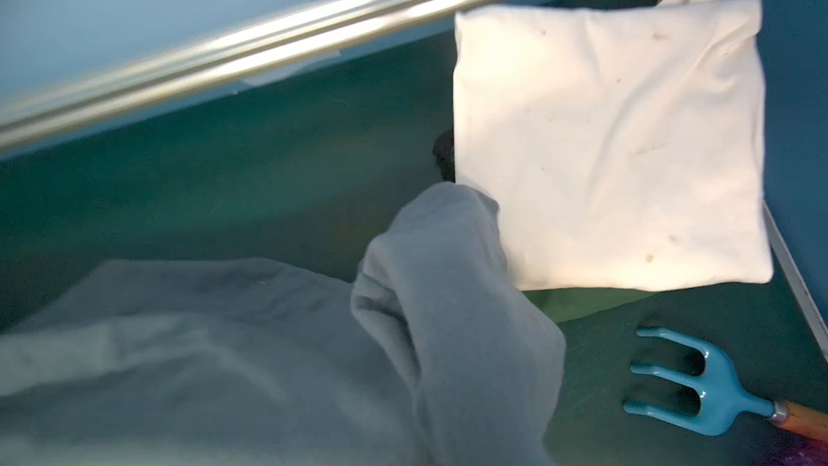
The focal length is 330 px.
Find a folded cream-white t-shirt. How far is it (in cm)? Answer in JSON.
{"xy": [608, 146], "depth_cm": 26.2}
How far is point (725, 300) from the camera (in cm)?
31.2
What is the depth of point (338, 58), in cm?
39.9
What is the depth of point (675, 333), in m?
0.293
